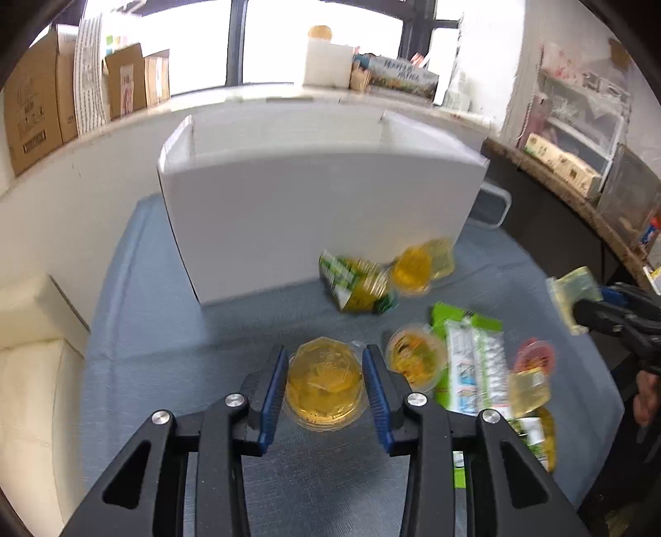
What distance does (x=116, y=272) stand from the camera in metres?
0.21

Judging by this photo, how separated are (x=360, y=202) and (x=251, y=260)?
0.301 ft

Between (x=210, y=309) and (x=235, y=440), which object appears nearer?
(x=235, y=440)

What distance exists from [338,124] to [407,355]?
1.034 ft

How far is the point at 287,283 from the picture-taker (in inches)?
8.47

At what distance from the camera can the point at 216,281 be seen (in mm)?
183

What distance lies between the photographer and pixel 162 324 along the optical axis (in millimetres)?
176

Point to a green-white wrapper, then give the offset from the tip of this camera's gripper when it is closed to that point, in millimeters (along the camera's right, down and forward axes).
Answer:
(475, 359), offset (116, 22, 36)

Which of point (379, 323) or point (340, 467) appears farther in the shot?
point (379, 323)

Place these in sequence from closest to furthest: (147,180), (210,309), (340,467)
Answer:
(340,467), (210,309), (147,180)

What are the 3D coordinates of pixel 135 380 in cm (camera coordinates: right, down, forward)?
(-14.0, 7.0, 13.9)

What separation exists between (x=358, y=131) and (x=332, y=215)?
0.23 m

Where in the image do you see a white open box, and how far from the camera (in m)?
(322, 206), 0.171 m

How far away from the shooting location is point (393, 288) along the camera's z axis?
0.23 metres

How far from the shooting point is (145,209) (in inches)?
11.45

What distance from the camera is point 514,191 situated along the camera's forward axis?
2.445ft

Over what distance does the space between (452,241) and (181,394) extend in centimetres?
30.4

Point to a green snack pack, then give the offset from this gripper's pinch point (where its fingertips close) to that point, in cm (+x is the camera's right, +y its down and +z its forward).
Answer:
(355, 285), offset (2.2, -3.5, 5.5)

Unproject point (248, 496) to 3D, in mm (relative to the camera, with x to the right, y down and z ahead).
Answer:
(-45, 122, 104)

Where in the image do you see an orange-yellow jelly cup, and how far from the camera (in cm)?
[324, 382], 12.1 cm

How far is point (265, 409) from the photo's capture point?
0.07m
